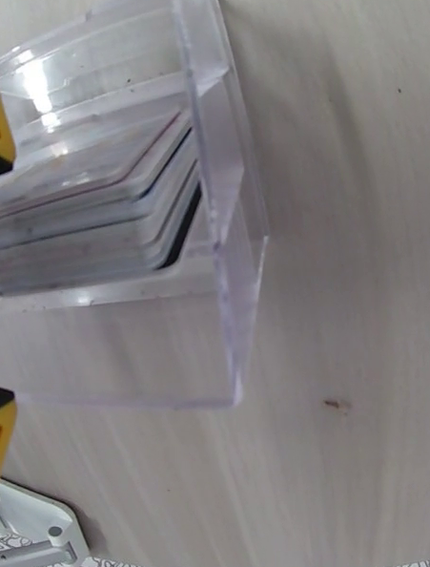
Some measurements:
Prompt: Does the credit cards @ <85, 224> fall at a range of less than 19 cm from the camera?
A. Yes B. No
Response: A

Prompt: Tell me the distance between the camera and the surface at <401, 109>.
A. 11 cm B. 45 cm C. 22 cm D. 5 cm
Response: A

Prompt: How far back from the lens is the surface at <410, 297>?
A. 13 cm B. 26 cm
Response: A

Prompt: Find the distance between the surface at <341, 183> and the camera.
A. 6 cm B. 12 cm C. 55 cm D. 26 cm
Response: B

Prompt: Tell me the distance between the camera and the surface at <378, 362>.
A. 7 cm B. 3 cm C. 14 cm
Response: C

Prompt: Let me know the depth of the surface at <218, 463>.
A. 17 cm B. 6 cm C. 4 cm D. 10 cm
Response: A

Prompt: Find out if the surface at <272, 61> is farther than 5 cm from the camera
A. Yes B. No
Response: A

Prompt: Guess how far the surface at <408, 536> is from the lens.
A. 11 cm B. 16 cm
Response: B

